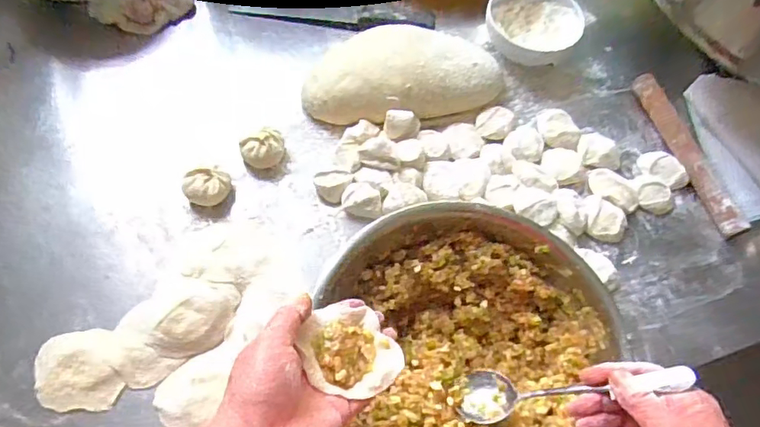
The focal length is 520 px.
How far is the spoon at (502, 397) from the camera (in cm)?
38.7
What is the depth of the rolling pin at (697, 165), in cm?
61.4
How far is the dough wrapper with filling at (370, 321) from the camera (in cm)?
36.6
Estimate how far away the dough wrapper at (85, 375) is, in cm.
46.2
